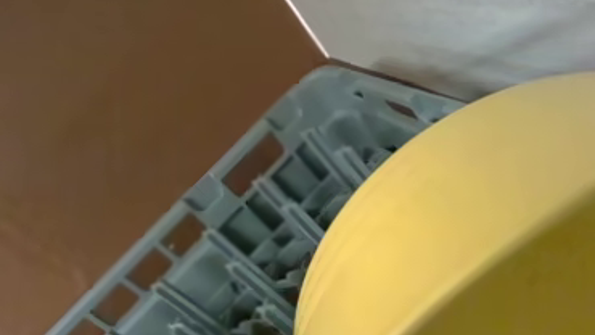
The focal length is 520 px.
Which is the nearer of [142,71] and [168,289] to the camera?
[168,289]

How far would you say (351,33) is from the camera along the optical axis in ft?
1.878

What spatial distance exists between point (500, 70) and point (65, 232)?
49.6cm

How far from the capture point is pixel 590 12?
0.280 metres

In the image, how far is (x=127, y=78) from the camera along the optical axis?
59.0 centimetres

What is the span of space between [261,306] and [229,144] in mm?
287

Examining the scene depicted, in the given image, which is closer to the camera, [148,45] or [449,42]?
[449,42]

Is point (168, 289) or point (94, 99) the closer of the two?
point (168, 289)

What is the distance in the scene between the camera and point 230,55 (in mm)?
635

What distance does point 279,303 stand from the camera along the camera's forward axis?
1.232ft

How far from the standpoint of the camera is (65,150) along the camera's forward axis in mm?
582

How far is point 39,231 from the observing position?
59.2 cm

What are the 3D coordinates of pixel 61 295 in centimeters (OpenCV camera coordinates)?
(-28.2, 15.3, 62.2)

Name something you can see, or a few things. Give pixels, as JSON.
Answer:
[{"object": "yellow bowl", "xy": [557, 264]}]

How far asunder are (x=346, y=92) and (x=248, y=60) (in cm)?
23.5

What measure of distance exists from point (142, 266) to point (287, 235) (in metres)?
0.126

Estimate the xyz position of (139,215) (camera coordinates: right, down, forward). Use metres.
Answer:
(-0.193, 0.058, 0.637)

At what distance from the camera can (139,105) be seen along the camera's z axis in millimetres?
604
